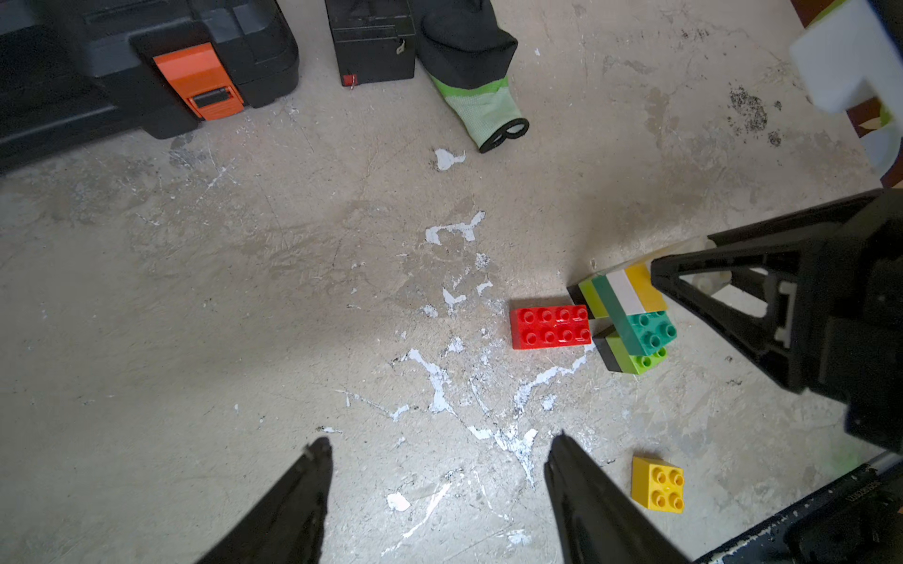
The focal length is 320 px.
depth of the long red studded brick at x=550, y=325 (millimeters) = 265
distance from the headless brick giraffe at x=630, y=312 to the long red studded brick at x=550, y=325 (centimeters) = 6
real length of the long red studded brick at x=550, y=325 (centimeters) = 7
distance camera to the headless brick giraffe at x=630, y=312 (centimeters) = 22
